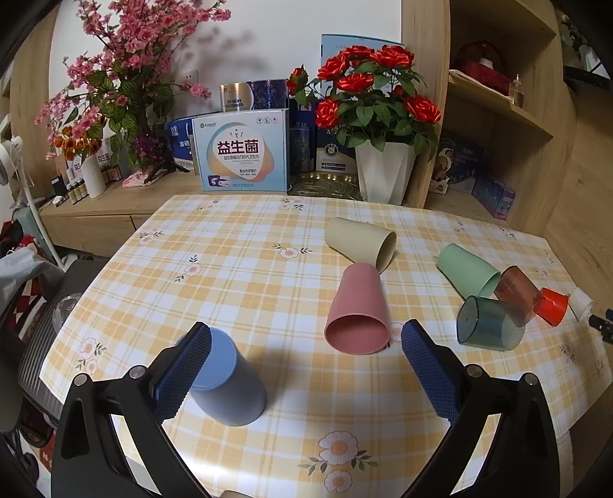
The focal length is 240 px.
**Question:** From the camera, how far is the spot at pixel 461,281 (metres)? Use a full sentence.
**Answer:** The distance between the lens and the spot at pixel 461,281 is 0.308 metres.

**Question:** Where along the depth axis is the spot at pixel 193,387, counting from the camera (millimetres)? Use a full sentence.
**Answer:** In camera coordinates, the spot at pixel 193,387 has a depth of 128 millimetres.

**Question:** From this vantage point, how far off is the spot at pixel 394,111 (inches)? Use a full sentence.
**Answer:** From the viewpoint of this photo, the spot at pixel 394,111 is 14.9 inches away.

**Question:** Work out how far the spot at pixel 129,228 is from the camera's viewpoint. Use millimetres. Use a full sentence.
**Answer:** The depth of the spot at pixel 129,228 is 662 millimetres.

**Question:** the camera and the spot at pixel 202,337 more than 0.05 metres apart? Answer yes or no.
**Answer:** yes

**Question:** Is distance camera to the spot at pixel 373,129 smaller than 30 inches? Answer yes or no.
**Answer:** yes

